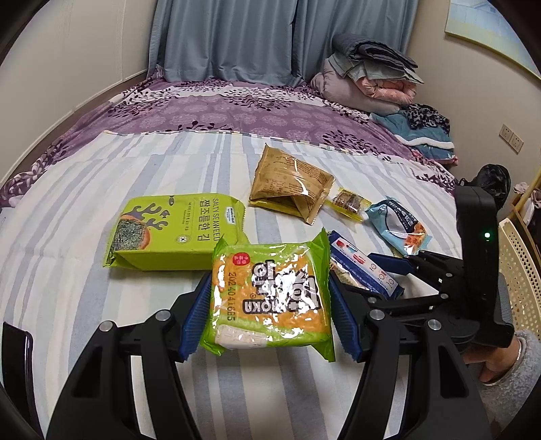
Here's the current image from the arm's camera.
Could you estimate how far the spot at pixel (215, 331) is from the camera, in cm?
9.0 centimeters or so.

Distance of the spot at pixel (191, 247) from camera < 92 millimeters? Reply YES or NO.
NO

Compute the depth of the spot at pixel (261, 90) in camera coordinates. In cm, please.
That's 101.7 centimeters.

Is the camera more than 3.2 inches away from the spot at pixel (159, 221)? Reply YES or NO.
YES

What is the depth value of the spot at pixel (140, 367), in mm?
Its depth is about 115 millimeters.

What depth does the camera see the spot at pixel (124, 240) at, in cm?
Around 15.3 centimeters.

